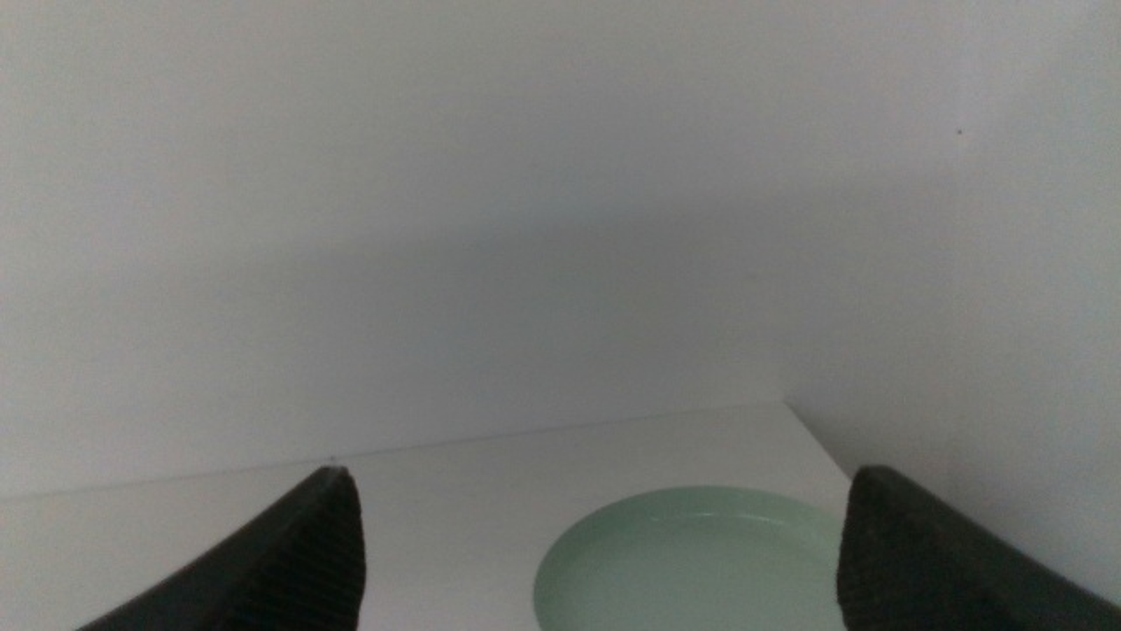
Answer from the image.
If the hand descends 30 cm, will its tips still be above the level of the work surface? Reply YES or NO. NO
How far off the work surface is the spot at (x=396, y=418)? ~2.1 cm
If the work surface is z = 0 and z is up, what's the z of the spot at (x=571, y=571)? ~0.0 cm
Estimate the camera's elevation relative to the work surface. ~28.7 cm
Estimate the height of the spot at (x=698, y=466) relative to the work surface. ~0.0 cm
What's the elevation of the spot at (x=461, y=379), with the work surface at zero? ~5.0 cm
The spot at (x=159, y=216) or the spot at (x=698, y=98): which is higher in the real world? The spot at (x=698, y=98)
